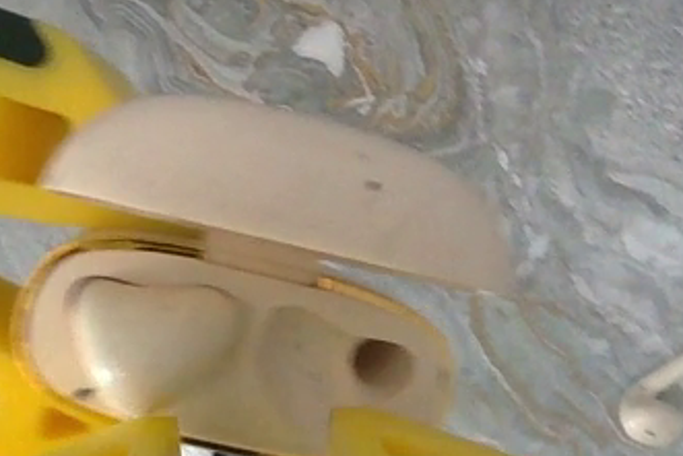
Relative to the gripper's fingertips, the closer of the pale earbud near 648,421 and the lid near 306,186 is the lid.
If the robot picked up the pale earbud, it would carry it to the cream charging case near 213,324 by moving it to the left in the frame.
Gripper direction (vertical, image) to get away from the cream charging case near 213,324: down.
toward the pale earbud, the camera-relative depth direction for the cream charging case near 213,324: farther
